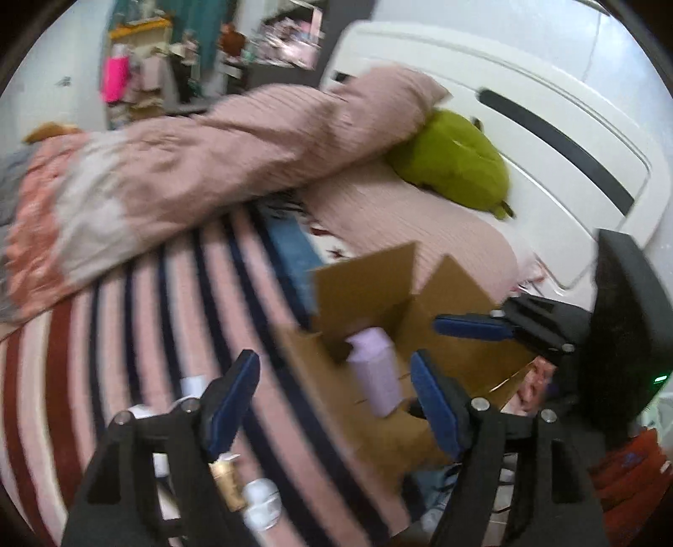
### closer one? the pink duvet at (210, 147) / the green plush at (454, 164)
The nearer one is the pink duvet.

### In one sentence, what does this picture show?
It shows gripper fingers over a bed, near an open cardboard box holding a light purple object.

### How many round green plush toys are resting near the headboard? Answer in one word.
One

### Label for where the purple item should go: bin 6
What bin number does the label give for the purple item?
The label gives bin 6 for the purple item.

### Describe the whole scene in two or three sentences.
A bed with striped bedding, a bunched-up pink cover and a white headboard fills most of the view. An open cardboard box with a light purple item inside rests on it, and a few small items lie nearby. Black and blue gripper parts reach in from the lower edge and the right side.

